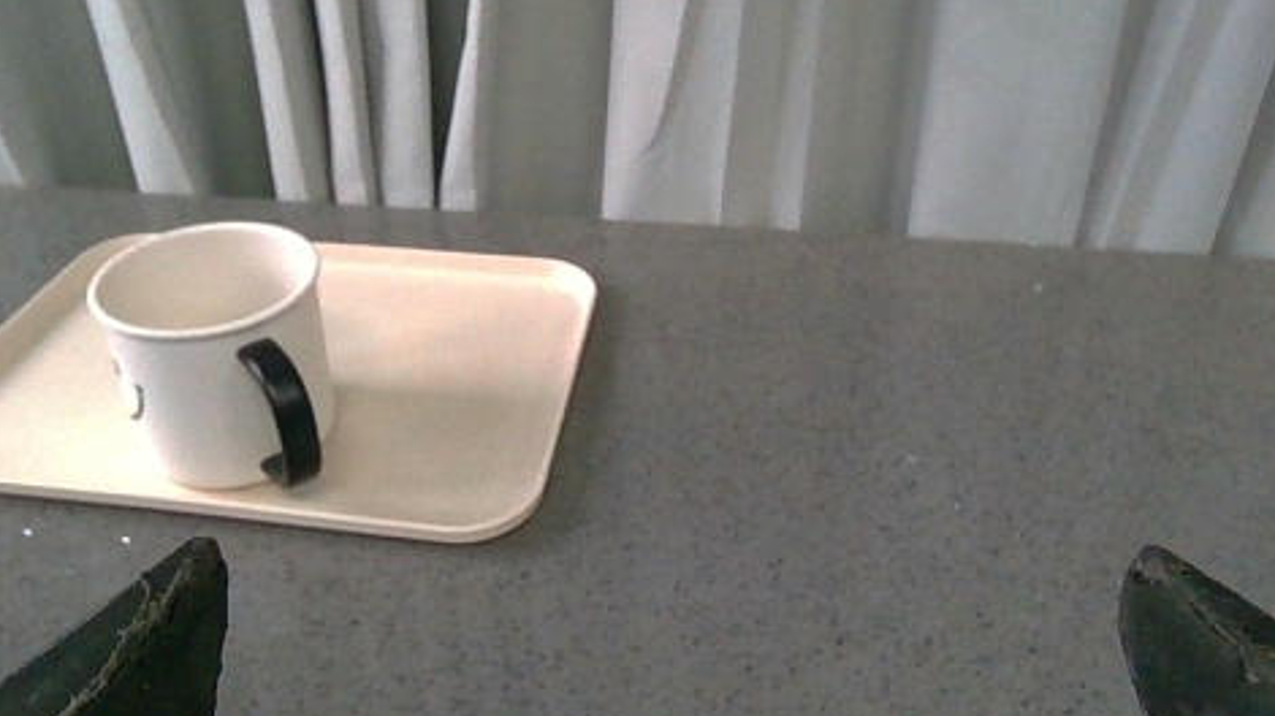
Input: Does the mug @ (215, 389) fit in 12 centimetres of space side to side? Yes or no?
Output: Yes
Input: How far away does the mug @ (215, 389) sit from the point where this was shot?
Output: 43.9 centimetres or so.
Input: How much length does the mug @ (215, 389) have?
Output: Around 12.1 centimetres long.
